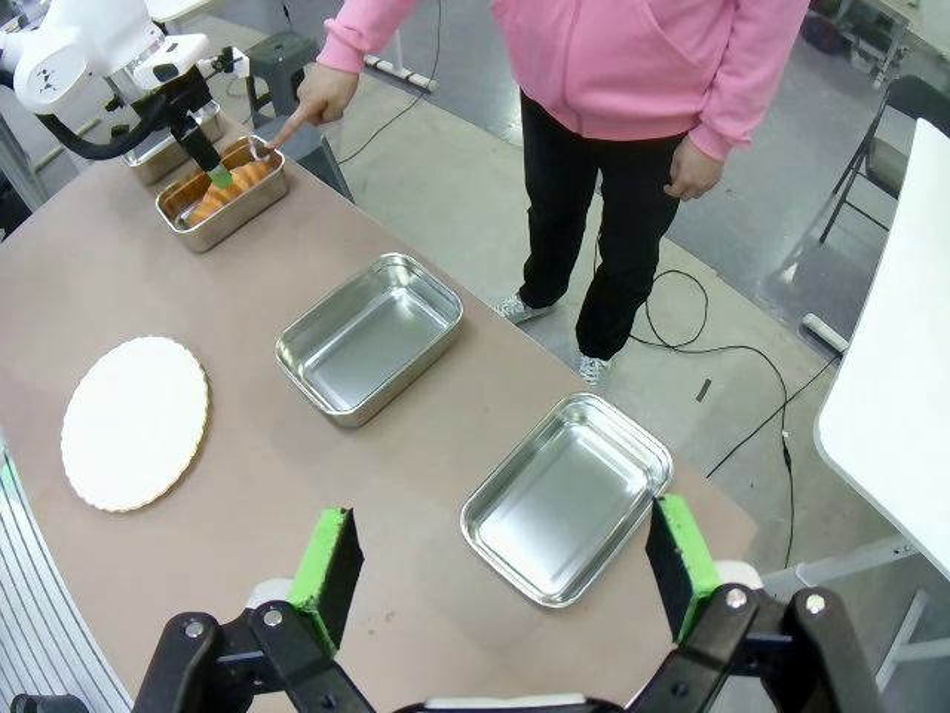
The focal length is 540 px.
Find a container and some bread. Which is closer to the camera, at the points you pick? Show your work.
Container: pixel (558, 508), depth: about 48.2 cm
Bread: pixel (248, 174), depth: about 70.6 cm
Depths: 48.2 < 70.6
Closer to the camera: container
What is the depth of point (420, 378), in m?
0.58
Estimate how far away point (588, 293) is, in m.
1.32
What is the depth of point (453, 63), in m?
2.39
